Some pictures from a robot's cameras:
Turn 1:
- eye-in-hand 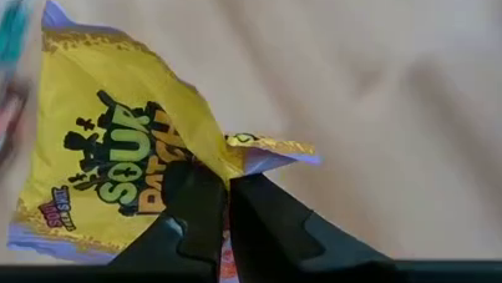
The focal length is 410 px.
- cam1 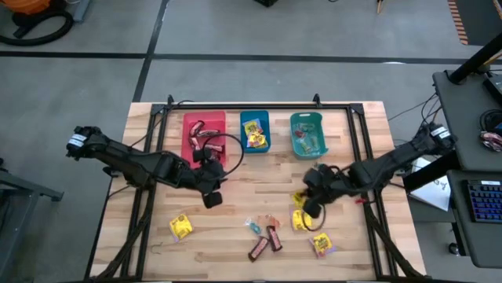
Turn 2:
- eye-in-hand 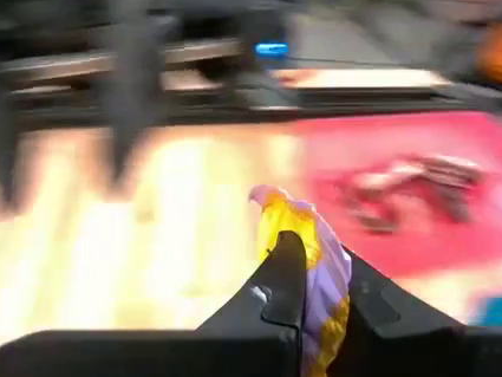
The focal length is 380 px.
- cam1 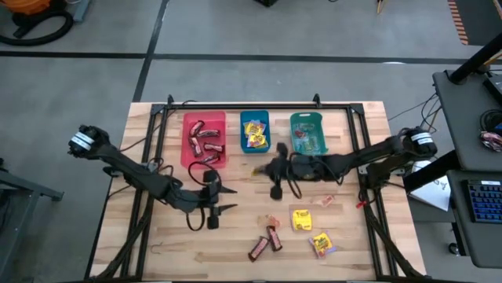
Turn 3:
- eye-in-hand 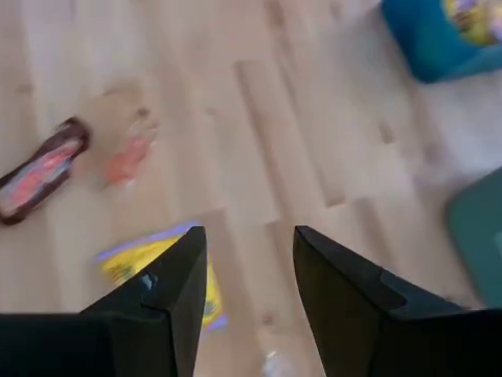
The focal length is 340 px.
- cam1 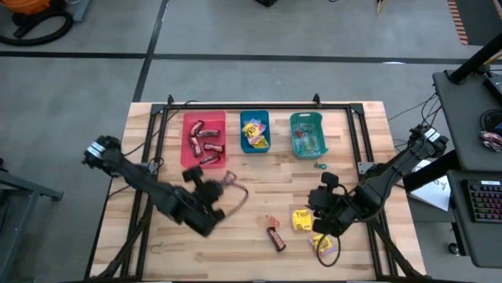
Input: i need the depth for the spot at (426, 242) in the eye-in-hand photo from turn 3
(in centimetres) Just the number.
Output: 31.0
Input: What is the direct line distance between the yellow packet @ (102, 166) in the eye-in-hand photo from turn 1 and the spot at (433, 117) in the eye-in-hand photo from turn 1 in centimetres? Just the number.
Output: 19.0
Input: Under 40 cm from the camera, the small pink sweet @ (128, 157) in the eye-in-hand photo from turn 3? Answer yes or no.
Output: Yes
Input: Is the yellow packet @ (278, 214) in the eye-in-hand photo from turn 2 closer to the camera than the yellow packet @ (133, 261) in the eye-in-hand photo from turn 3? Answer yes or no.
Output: Yes
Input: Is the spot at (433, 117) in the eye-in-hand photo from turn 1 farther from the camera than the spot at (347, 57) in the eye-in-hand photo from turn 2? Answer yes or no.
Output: No
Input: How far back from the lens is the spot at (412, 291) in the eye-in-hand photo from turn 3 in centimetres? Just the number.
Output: 6.9
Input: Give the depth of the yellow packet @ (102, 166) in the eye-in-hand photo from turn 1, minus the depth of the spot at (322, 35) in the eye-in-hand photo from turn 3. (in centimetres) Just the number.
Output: -24.1
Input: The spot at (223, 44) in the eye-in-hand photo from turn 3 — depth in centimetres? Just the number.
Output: 32.4
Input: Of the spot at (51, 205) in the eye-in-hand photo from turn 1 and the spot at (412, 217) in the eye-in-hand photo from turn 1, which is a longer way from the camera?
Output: spot at (412, 217) in the eye-in-hand photo from turn 1
